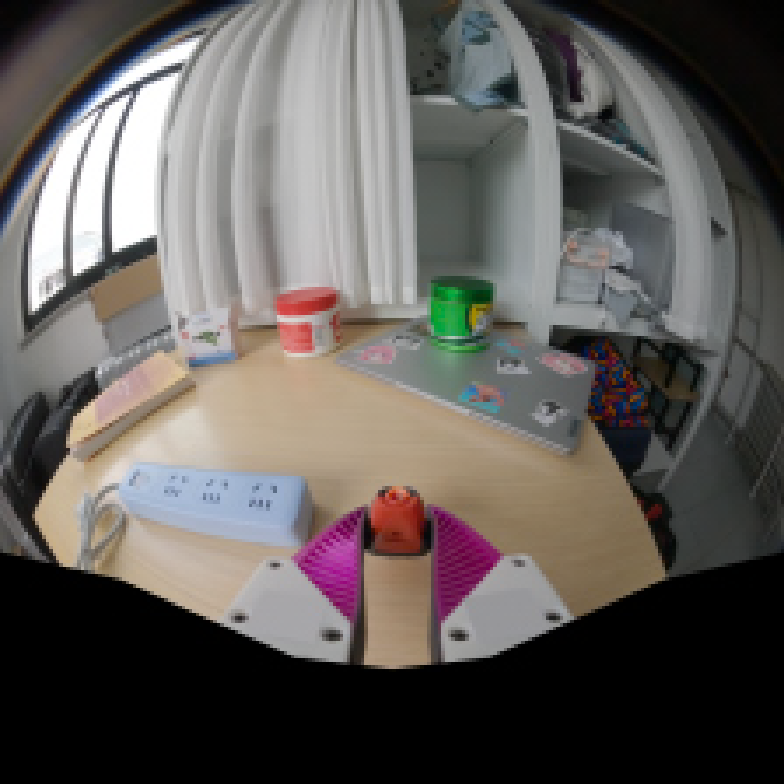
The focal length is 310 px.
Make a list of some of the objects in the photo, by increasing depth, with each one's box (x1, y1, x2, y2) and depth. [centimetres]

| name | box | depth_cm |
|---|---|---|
| light blue power strip | [119, 462, 312, 546] | 18.1 |
| gray laptop | [336, 318, 595, 455] | 31.5 |
| green container | [430, 276, 494, 343] | 37.5 |
| white jar with red lid | [276, 287, 340, 357] | 41.2 |
| small white box | [178, 304, 238, 368] | 43.3 |
| colorful patterned bag | [581, 340, 648, 427] | 62.8 |

